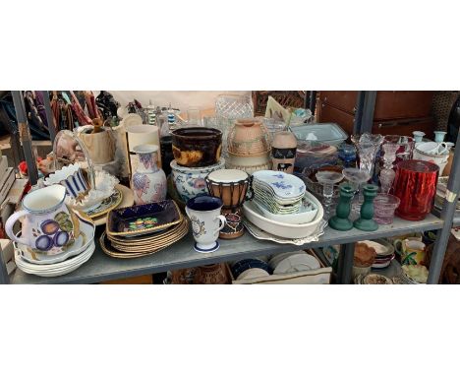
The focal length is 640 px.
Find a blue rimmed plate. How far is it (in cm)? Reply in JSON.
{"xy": [143, 219], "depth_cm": 195.7}
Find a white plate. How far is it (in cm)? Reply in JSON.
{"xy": [64, 255], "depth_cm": 178.5}
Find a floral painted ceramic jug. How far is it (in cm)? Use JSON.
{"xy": [45, 220], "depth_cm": 175.4}
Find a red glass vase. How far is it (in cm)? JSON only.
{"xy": [415, 188], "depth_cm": 209.0}
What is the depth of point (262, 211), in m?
1.978
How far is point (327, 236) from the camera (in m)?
2.005
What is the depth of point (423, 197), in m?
2.094
